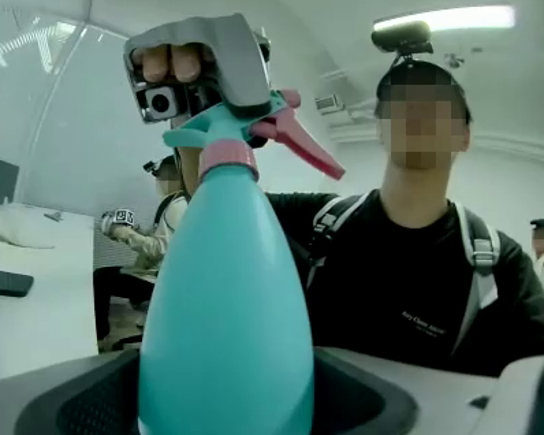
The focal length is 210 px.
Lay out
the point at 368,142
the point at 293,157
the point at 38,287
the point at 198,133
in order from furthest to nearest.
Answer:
the point at 368,142, the point at 293,157, the point at 38,287, the point at 198,133

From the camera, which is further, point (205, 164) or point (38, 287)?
point (38, 287)

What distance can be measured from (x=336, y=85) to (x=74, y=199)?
150.19 inches

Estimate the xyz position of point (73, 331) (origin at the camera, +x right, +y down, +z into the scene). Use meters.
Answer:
(-0.246, 0.140, 0.157)

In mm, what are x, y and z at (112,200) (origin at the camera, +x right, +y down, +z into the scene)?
(-1255, -180, 1352)

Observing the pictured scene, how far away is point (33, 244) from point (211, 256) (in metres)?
0.69

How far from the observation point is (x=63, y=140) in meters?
1.03

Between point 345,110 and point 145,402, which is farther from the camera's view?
point 345,110

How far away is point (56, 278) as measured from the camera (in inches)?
9.89

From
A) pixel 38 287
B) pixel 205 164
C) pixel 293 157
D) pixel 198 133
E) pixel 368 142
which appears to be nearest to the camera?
pixel 205 164

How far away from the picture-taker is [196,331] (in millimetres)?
54

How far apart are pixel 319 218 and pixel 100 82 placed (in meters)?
1.93

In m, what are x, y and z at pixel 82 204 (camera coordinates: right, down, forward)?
(-1.419, -0.155, 1.173)

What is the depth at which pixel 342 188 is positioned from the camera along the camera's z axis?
351.8 centimetres

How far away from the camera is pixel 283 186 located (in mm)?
2928

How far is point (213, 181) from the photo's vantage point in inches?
3.49

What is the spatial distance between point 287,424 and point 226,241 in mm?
66

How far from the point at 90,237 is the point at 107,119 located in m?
1.20

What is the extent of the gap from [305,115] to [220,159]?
3.35 m

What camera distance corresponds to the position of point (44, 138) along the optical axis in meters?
0.92

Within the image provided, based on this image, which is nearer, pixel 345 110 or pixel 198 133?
pixel 198 133

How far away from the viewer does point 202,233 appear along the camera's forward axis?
0.07m

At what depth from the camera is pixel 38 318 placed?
0.462 ft
